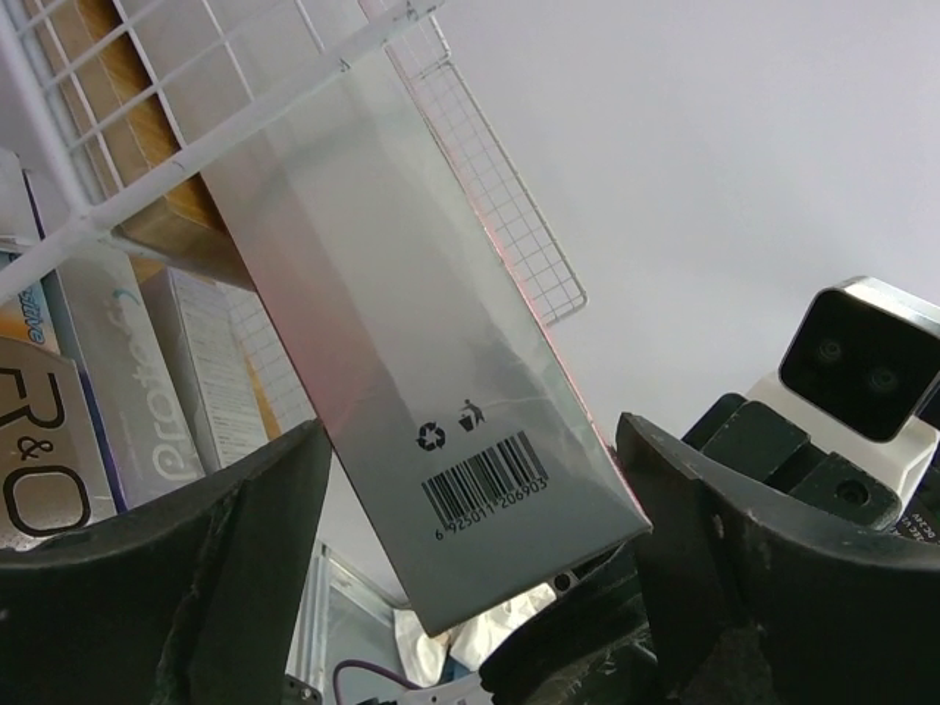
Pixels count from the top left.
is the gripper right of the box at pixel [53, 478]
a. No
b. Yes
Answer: b. Yes
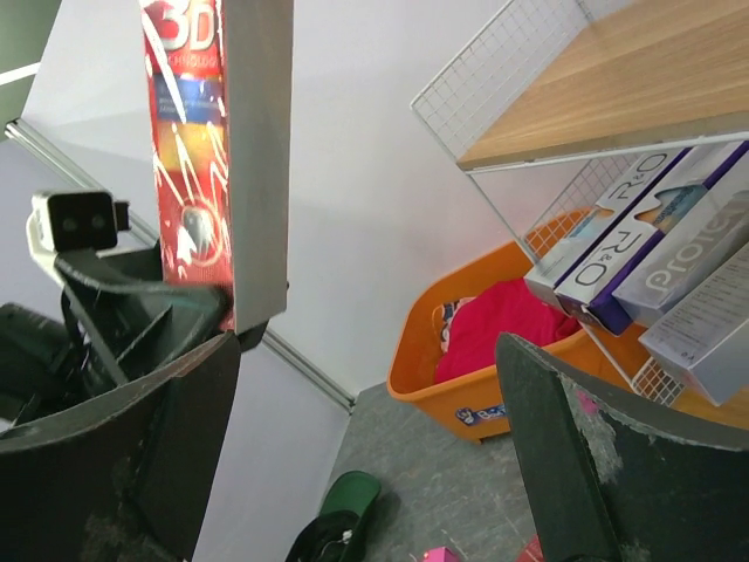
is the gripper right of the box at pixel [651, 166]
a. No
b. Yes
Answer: a. No
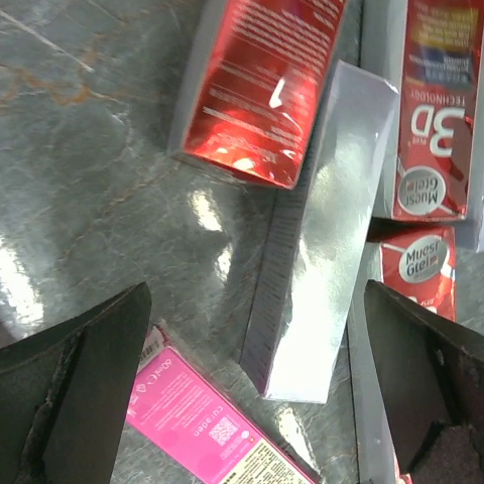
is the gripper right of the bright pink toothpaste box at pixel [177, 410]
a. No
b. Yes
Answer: b. Yes
